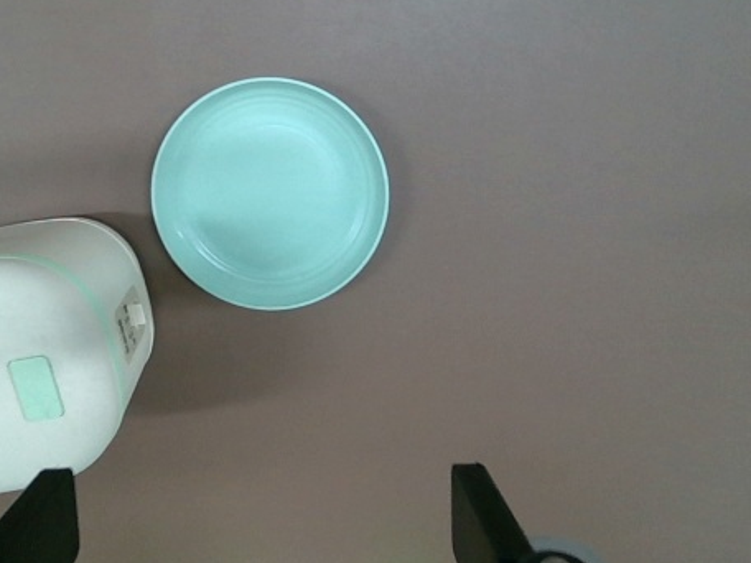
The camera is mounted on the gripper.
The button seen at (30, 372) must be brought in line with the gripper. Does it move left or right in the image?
Right.

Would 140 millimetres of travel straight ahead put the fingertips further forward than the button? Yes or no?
No.

